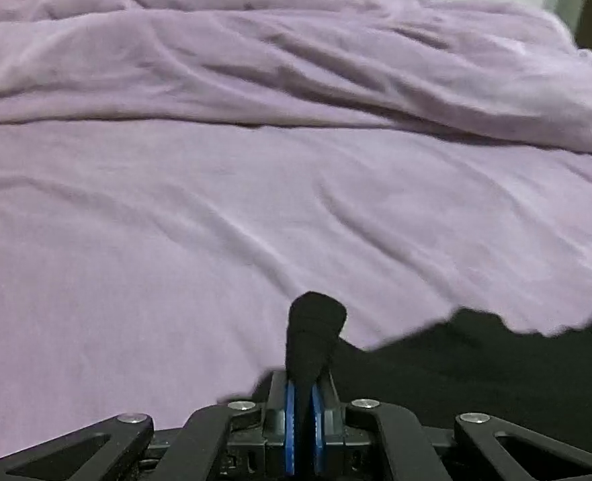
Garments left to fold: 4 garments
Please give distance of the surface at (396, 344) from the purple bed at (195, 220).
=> 20.4 centimeters.
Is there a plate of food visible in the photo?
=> No, there is no plate of food visible.
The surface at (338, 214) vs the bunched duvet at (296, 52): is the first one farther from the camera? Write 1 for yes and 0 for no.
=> 0
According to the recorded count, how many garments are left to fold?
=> 4 garments
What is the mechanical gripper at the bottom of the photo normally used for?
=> It is normally used for grasping and holding objects.
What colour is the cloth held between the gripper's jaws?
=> The cloth held between the jaws is black.
